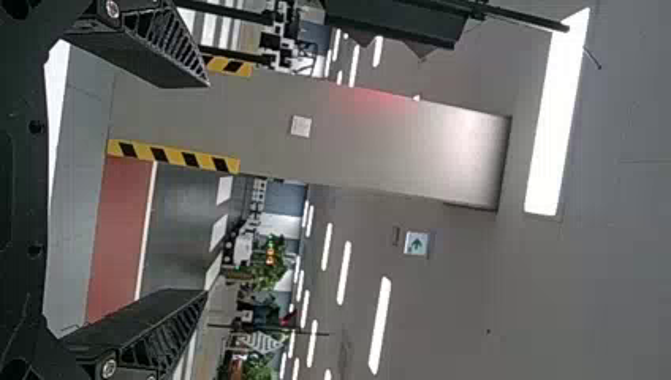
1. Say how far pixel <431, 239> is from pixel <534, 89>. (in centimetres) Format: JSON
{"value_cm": 174.5}
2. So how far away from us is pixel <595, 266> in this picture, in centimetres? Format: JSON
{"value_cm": 172.1}
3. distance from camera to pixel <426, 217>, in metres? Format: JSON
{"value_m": 3.724}
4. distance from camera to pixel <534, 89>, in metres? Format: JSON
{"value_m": 2.343}
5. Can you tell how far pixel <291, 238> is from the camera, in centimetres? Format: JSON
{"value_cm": 1071.4}
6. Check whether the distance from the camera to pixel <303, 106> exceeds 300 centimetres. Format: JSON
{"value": false}
